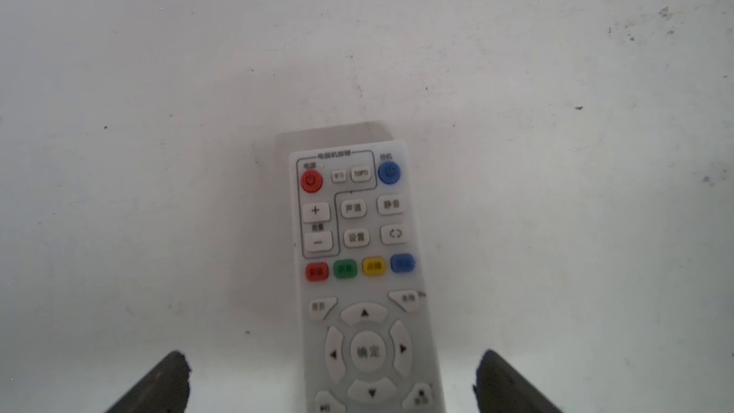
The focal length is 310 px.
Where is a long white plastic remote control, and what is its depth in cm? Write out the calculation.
Pixel: (360, 301)
Edge pixels: (301, 318), (427, 305)
Size in the image = √((427 - 301)² + (318 - 305)²) = 127 px
Physical size ≈ 4.6 cm
Depth = focal length · physical size / size in the image = 310 · 4.6 / 127 = 11.2 cm
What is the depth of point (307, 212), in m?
0.123
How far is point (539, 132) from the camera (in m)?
0.138
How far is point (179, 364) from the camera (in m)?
0.092
